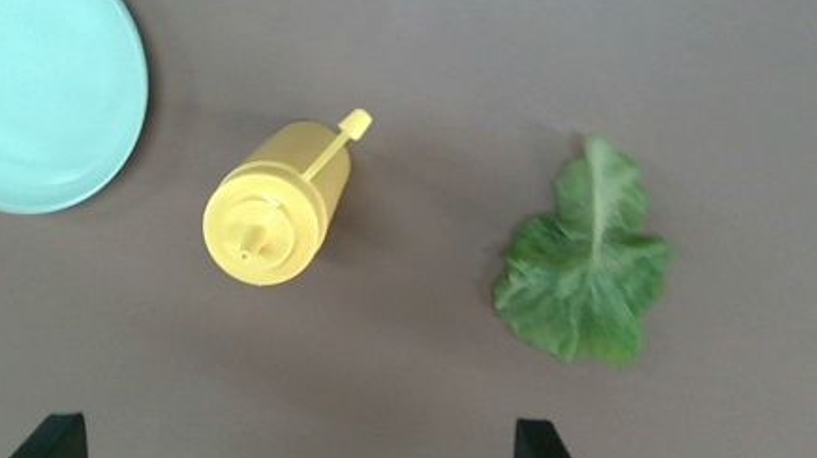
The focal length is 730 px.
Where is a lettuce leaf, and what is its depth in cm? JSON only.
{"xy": [581, 263], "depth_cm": 50.3}
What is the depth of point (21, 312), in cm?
58.6
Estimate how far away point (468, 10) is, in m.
0.498
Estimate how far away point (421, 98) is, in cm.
51.4
